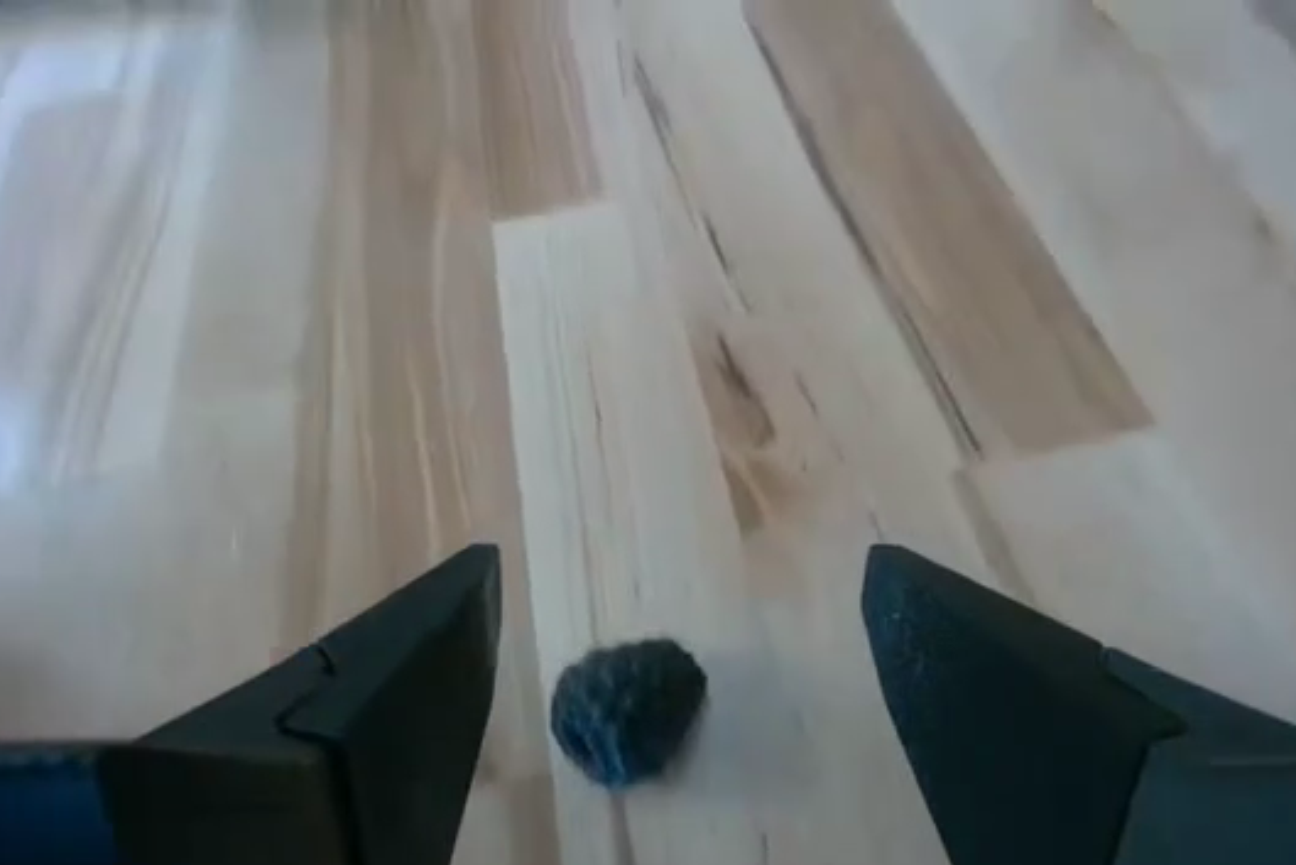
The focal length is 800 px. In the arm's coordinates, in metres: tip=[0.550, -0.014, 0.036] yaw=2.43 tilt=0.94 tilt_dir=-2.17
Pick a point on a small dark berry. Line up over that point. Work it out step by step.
Small dark berry: pixel (628, 711)
Where the gripper would land: (722, 682)
Offset right in the picture ≈ -0.014 m
Offset up in the picture ≈ -0.010 m
Picture right, in the arm's axes = (cos(yaw), sin(yaw)) = (cos(2.43), sin(2.43)) = (-0.757, 0.653)
Picture up, in the arm's axes = (-sin(yaw), cos(yaw)) = (-0.653, -0.757)
Move = offset right * picture right + offset up * picture up = -0.014 * (-0.757, 0.653) + (-0.010) * (-0.653, -0.757) = (0.017, -0.002) m
Target = tip + move = (0.550, -0.014) + (0.017, -0.002) = (0.567, -0.016) m
Distance to move = sqrt(0.017^2 + (-0.002)^2) = 0.017 m
Lined up before moving (within 0.02 m)? 0.017 < 0.02, so yes
